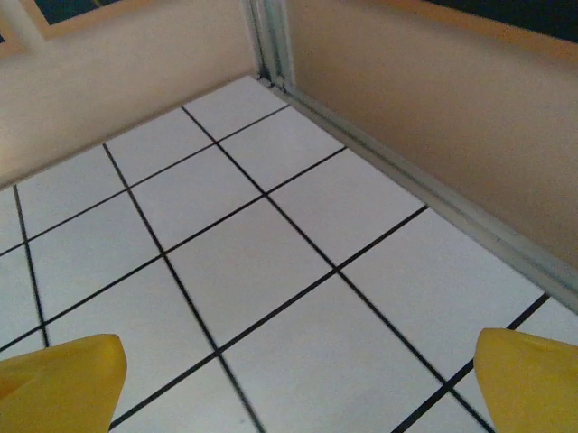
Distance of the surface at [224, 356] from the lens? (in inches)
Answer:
About 9.1in.
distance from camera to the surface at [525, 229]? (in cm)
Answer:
About 27.1cm.
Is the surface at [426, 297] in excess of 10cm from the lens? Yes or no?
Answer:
Yes.
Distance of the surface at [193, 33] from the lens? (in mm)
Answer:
About 426mm.
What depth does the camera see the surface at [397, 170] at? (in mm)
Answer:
About 322mm.
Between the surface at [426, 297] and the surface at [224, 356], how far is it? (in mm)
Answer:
About 140mm.
